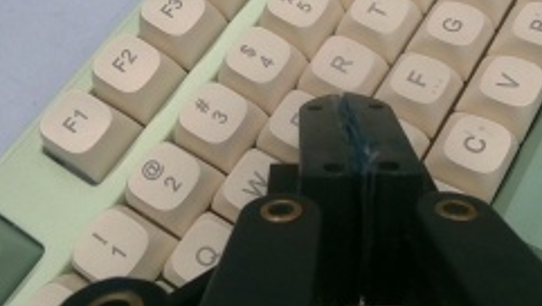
From where this photo was taken, how far away is the spot at (448, 151)? I need it in millimetres. No need to be exact. Answer in a sentence.

From the lens, the spot at (448, 151) is about 107 millimeters away.

Find the distance between the spot at (491, 255) and the camera. I need it in millimetres. No need to be exact. Answer in a sentence.

The spot at (491, 255) has a depth from the camera of 62 millimeters.

Range to the spot at (338, 50)? I need it in millimetres. No need to be exact. Answer in a sentence.

Judging by eye, the spot at (338, 50) is 123 millimeters from the camera.

How far would I have to move to get from the spot at (448, 151) to the spot at (338, 50) in a straight line? I need it in millimetres. No need to be exact. Answer in a sentence.

Going straight from the spot at (448, 151) to the spot at (338, 50) covers 38 millimeters.

